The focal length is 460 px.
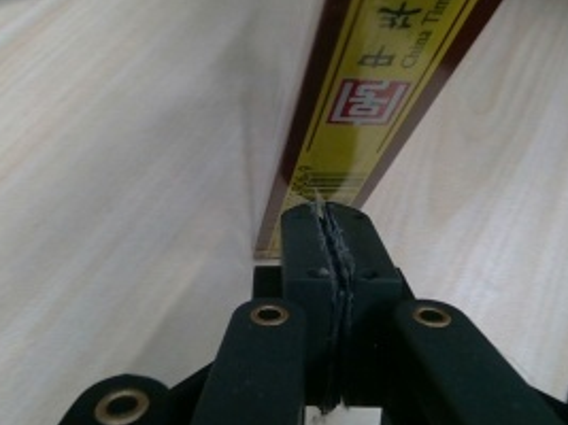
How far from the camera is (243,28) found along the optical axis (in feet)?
0.572

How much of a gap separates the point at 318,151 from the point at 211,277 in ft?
0.195

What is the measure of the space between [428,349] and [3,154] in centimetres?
13.2

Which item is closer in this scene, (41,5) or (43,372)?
(43,372)

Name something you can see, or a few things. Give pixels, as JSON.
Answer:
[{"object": "box", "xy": [383, 62]}]

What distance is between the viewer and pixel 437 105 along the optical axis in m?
0.172

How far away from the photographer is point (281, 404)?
5.4 cm

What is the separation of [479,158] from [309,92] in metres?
0.112

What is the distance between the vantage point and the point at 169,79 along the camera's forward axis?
0.158 metres

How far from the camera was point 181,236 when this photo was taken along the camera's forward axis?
0.135 metres

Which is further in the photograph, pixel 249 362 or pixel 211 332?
pixel 211 332

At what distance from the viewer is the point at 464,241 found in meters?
0.149

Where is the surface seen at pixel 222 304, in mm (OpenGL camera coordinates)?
(-17, -26, -128)

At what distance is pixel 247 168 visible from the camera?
14.8 centimetres

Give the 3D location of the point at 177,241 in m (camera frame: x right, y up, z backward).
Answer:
(-0.031, -0.008, -0.134)

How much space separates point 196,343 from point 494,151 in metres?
0.123

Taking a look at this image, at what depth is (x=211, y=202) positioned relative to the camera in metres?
0.141

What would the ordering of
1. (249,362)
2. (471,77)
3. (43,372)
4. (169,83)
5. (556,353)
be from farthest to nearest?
(471,77), (169,83), (556,353), (43,372), (249,362)
